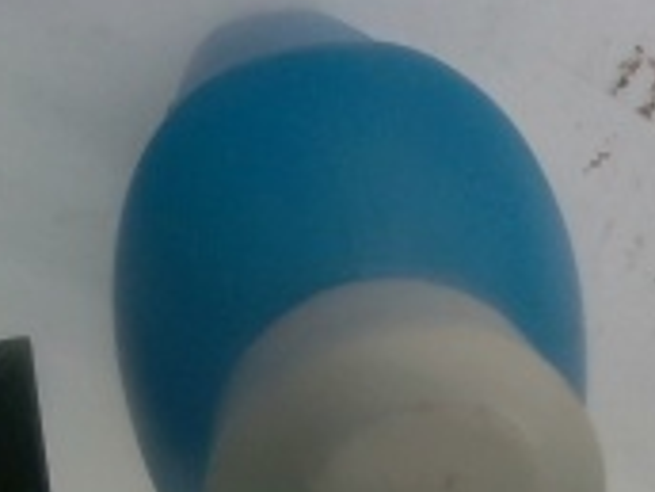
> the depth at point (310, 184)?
I'd say 75mm.
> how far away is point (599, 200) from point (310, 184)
Somewhere around 203mm.
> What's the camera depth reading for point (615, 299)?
Its depth is about 268mm.
